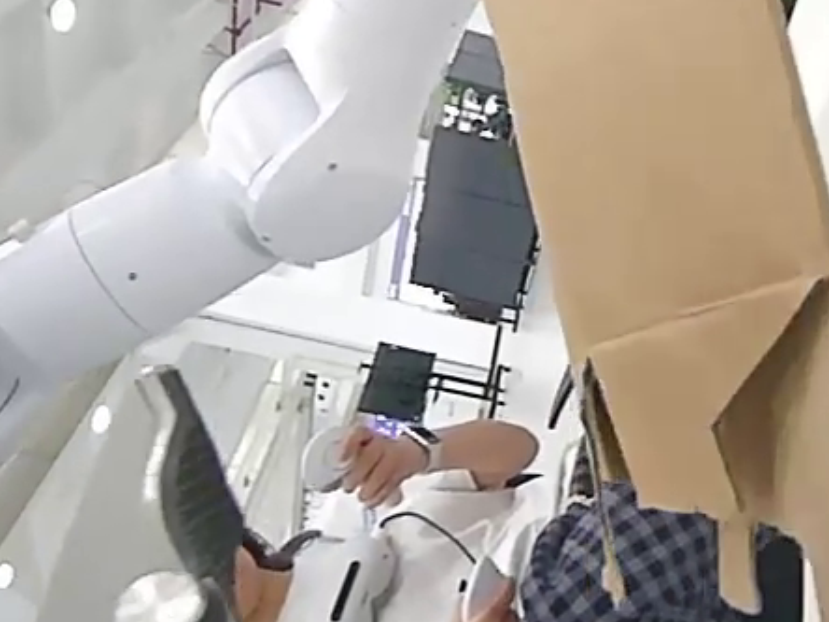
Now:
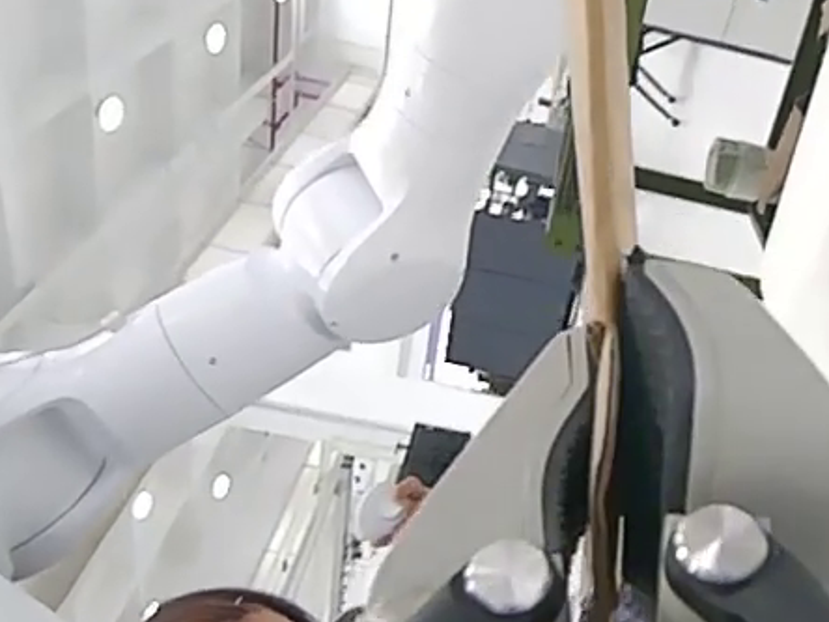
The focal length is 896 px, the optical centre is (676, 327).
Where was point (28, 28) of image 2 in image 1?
out of view
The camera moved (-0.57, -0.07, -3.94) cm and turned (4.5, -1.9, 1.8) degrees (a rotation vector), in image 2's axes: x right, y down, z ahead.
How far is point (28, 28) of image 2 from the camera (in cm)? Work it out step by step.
Match in image 1: out of view, so can't triangulate
Depth by eye: about 430.9 cm
